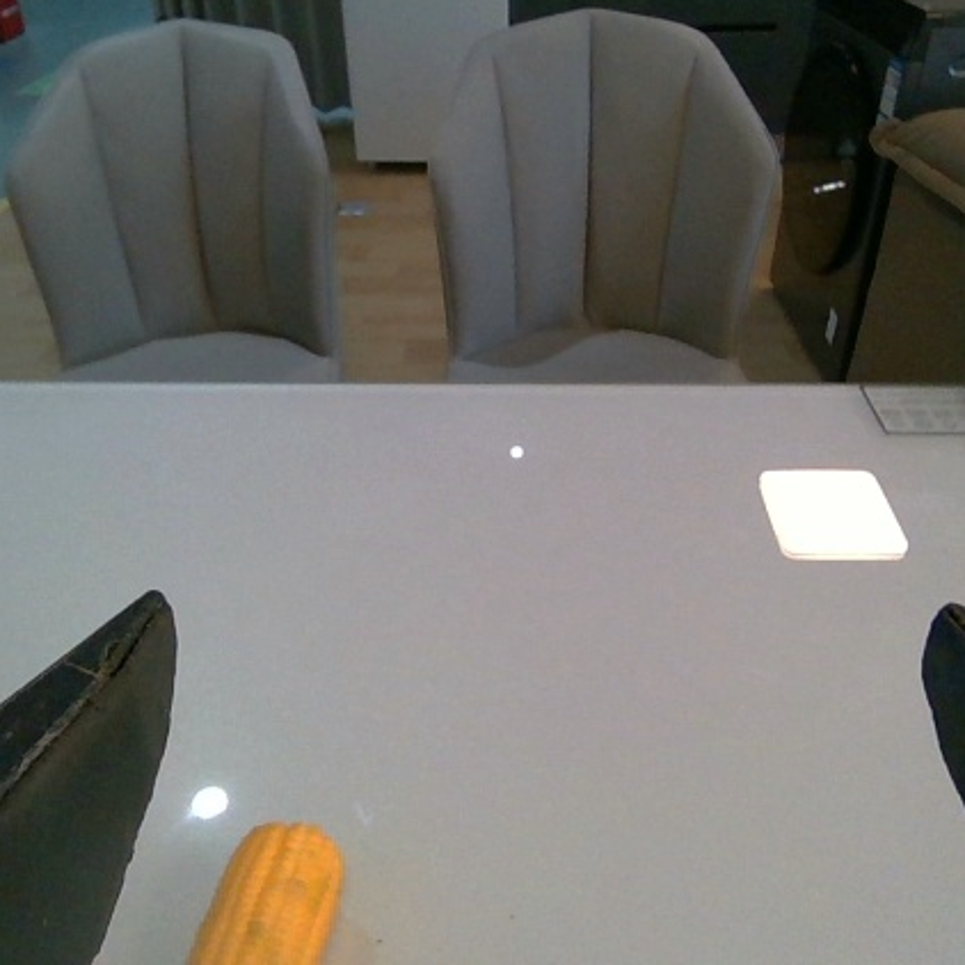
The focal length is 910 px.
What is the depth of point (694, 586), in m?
0.603
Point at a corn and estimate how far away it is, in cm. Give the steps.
Position in the image: (273, 908)
Opposite edges: (216, 894), (339, 894)
Apparent size = 339 − 216 = 123 px
Actual size ≈ 5.1 cm
Distance from the camera = focal length × actual size / apparent size = 910 × 5.1 / 123 = 37.7 cm
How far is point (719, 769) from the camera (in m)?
0.481
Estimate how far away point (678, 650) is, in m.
0.555
